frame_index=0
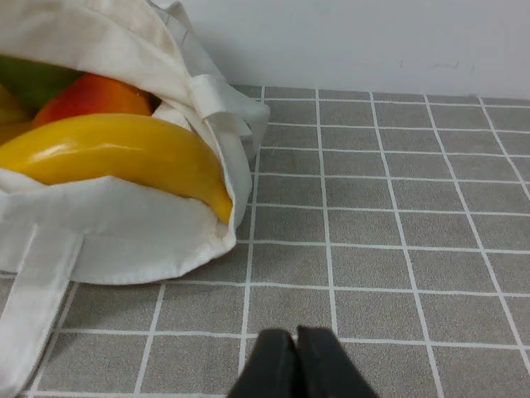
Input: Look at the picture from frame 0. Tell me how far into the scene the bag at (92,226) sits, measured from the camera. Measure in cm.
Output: 33.8 centimetres.
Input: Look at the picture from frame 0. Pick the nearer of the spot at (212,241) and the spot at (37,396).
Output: The spot at (37,396).
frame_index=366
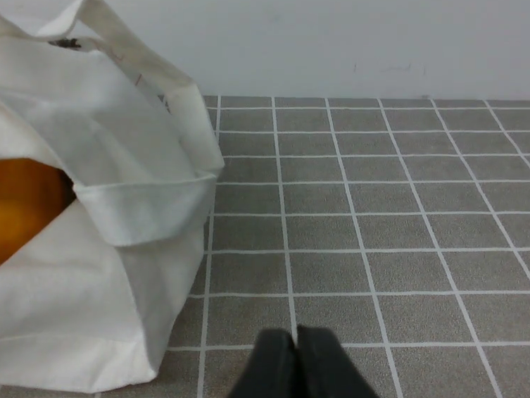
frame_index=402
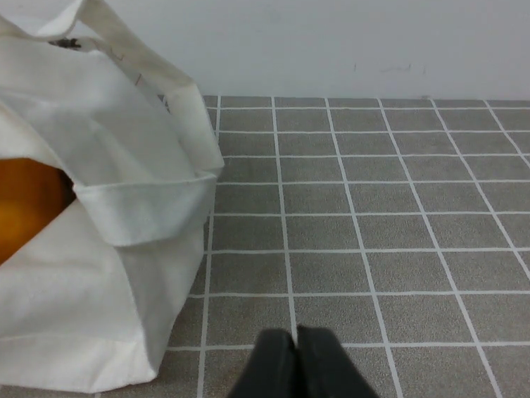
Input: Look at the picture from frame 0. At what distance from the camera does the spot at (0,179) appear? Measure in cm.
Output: 33.6 centimetres.
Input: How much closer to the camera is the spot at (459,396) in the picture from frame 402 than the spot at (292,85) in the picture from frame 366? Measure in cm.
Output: 28.9 centimetres.
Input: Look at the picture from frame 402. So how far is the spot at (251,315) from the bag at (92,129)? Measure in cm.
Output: 15.3 centimetres.
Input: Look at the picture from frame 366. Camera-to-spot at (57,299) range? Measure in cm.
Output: 28.6 centimetres.
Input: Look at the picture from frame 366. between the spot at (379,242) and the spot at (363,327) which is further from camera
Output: The spot at (379,242).
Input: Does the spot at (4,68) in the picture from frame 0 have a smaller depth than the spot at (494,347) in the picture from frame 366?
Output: No.
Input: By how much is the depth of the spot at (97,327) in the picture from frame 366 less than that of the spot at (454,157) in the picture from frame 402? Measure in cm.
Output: 21.6 centimetres.
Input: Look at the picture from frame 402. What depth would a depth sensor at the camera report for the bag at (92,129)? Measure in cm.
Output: 26.1 centimetres.
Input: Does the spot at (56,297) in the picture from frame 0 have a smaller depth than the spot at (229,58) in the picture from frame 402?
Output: Yes.
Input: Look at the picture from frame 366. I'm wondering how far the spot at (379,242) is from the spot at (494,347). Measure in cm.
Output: 10.6 centimetres.
